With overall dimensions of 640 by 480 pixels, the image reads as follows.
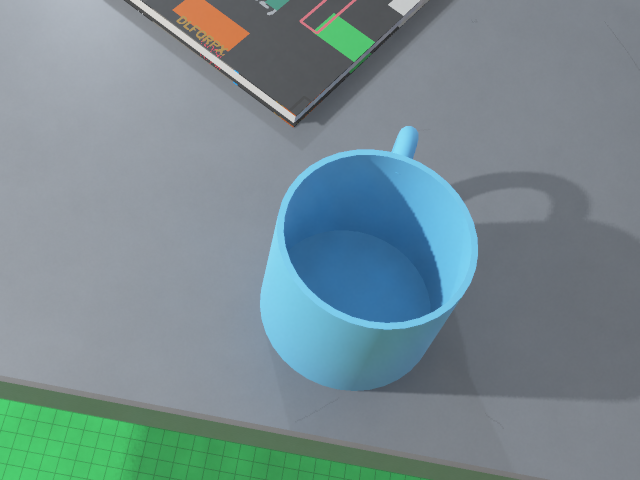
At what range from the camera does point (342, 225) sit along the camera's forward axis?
49.3cm

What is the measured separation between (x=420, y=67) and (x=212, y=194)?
0.154 m

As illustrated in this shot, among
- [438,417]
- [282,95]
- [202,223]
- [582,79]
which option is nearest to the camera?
[438,417]

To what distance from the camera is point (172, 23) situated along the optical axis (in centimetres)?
53.7

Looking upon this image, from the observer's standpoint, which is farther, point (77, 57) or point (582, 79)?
point (582, 79)

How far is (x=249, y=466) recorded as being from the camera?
137.7 centimetres

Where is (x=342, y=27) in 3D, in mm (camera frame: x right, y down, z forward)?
(13, -124, 555)

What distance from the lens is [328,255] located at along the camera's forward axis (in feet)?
1.605

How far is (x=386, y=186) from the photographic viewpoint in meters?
0.458

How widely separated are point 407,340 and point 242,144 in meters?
0.165

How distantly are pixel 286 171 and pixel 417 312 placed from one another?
4.16 inches

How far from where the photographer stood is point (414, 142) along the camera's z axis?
456mm

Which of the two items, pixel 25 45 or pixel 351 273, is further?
pixel 25 45

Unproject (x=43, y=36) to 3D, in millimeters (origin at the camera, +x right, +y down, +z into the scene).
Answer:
(-156, -115, 534)

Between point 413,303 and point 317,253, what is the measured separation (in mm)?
55

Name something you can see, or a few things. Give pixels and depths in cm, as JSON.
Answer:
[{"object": "mug", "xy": [365, 266], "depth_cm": 49.0}]

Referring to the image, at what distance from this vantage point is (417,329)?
0.403 m

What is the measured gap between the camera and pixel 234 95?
534 mm
